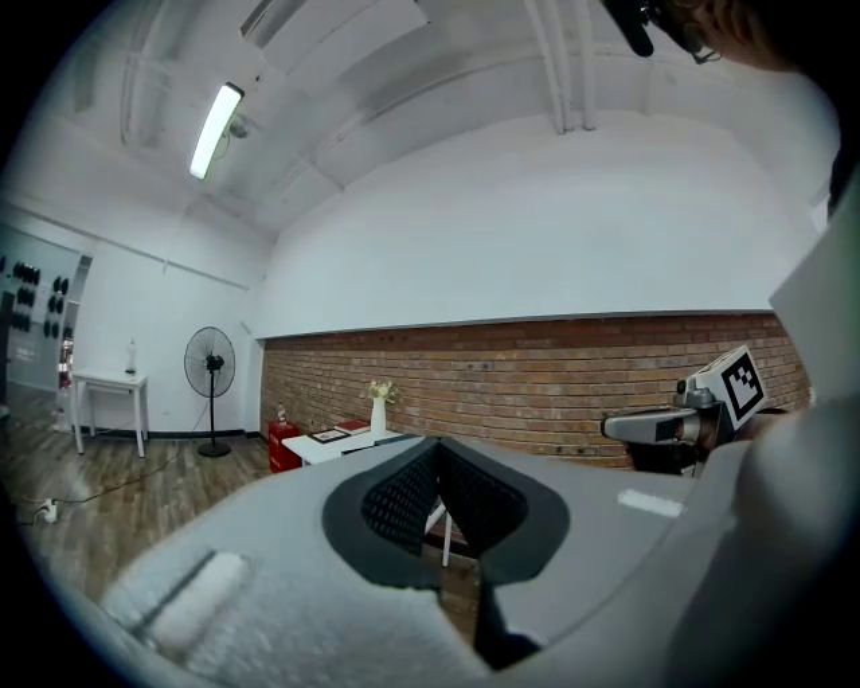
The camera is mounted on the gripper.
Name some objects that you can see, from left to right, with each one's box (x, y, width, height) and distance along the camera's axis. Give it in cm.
red box: [269, 421, 33, 52], 147.4 cm
white vase: [371, 398, 15, 41], 118.3 cm

